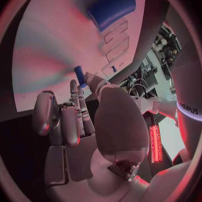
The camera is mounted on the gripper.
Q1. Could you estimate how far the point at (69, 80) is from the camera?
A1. 15.7 cm

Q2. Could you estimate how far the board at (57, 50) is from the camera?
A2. 7.0 cm

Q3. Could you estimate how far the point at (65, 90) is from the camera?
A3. 18.4 cm

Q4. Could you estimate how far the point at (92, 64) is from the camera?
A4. 15.7 cm

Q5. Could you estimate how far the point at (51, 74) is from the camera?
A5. 9.6 cm

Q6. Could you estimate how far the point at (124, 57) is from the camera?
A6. 21.6 cm

